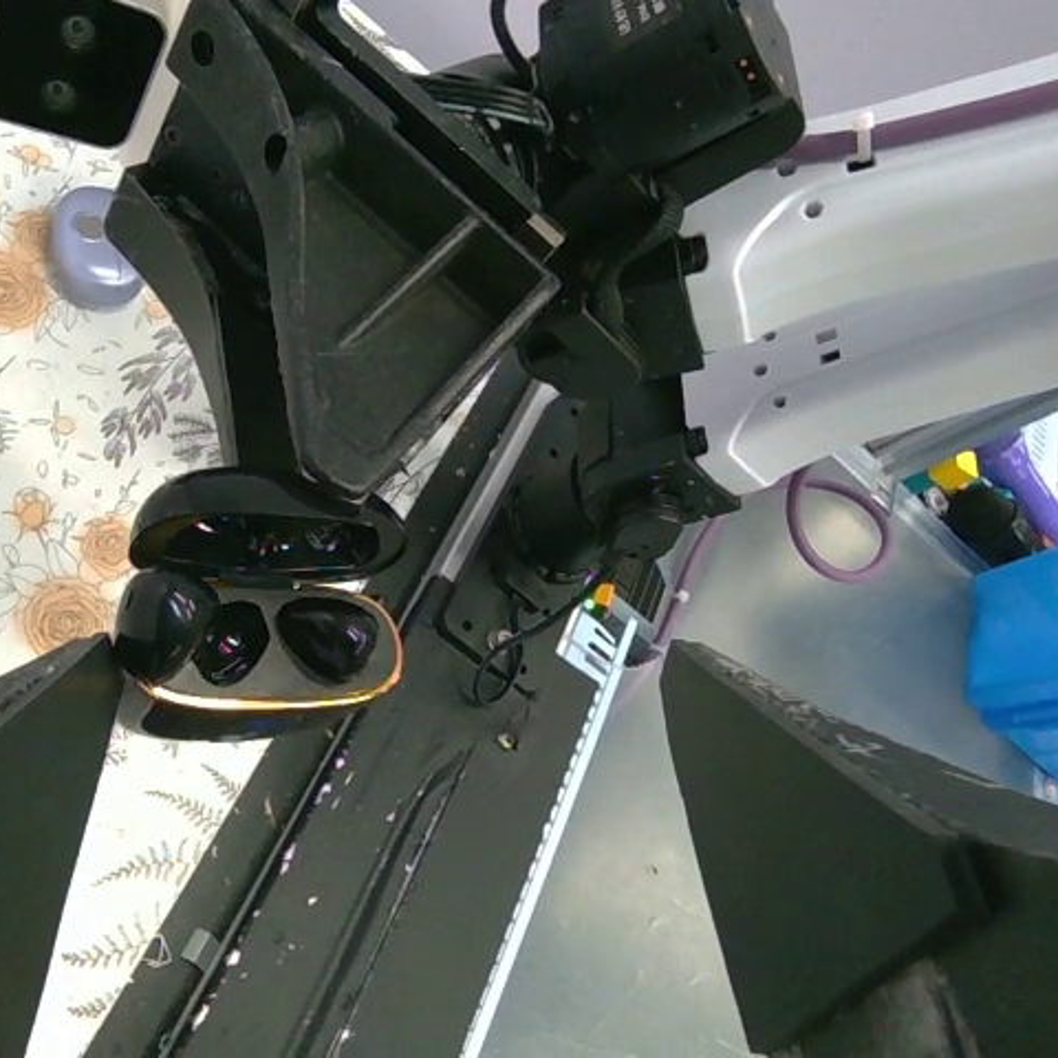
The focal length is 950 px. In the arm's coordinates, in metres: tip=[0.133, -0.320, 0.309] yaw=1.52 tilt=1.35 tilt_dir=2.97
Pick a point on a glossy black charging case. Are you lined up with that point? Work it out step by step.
Glossy black charging case: pixel (254, 649)
Going straight down, the gripper lands at: (337, 686)
Offset right in the image ≈ -0.016 m
Offset up in the image ≈ 0.004 m
Image right, in the arm's axes = (cos(yaw), sin(yaw)) = (cos(1.52), sin(1.52)) = (0.051, 0.999)
Image up, in the arm's axes = (-sin(yaw), cos(yaw)) = (-0.999, 0.051)
Move = offset right * image right + offset up * image up = -0.016 * (0.051, 0.999) + 0.004 * (-0.999, 0.051) = (-0.005, -0.016) m
Target = tip + move = (0.133, -0.320) + (-0.005, -0.016) = (0.128, -0.336) m
Distance to move = sqrt((-0.005)^2 + (-0.016)^2) = 0.017 m
Lined up (within 0.02 m)? 0.017 < 0.02, so yes
